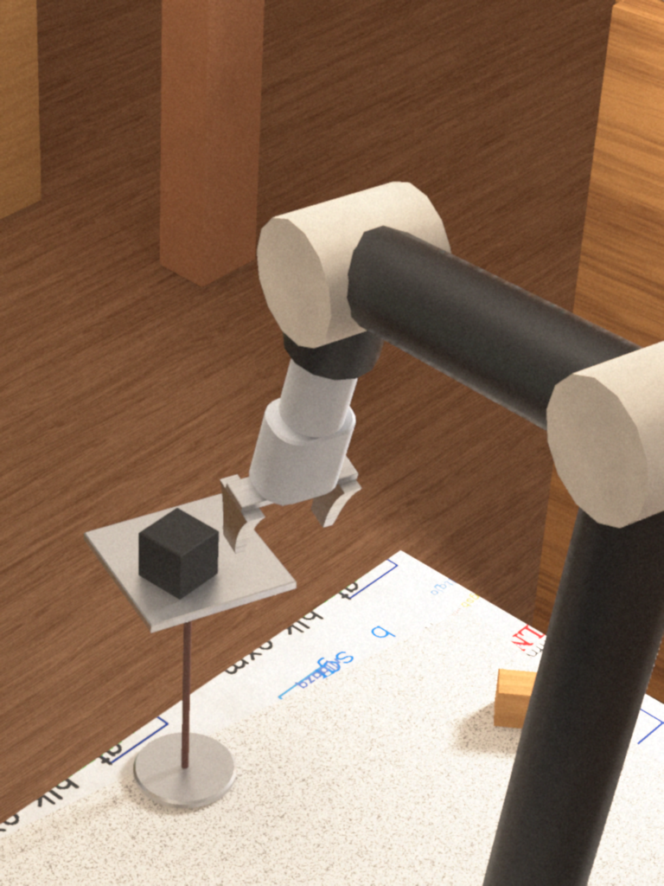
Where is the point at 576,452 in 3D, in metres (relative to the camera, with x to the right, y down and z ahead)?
(0.125, 0.005, 1.228)

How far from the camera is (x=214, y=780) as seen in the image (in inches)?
76.66

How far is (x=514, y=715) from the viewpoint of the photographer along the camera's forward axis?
79.40 inches

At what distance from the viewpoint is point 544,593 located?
9.832 ft

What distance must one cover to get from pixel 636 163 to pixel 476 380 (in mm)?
1338

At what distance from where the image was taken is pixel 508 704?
2.010 meters

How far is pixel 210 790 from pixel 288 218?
664 millimetres

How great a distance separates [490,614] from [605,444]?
0.955 metres

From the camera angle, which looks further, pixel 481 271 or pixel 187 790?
pixel 187 790

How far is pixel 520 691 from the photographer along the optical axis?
200.7cm

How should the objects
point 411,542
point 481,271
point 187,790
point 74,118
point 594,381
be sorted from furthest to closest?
point 74,118 → point 411,542 → point 187,790 → point 481,271 → point 594,381

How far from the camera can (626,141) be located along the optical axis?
2601 mm

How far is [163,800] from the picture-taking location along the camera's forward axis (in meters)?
1.927

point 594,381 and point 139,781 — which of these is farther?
point 139,781

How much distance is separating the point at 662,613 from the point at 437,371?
2.236m

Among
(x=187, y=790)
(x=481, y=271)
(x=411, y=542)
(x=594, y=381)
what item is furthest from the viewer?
(x=411, y=542)

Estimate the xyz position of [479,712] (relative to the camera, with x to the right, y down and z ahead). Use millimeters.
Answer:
(125, 229, 2040)

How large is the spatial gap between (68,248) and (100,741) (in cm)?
111.2

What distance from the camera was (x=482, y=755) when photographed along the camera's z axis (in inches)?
78.63

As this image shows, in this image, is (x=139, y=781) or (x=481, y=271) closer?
(x=481, y=271)

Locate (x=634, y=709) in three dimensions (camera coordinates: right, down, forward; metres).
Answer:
(0.170, 0.150, 1.347)

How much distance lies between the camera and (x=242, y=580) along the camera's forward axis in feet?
5.936

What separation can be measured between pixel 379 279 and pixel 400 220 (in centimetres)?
6.2
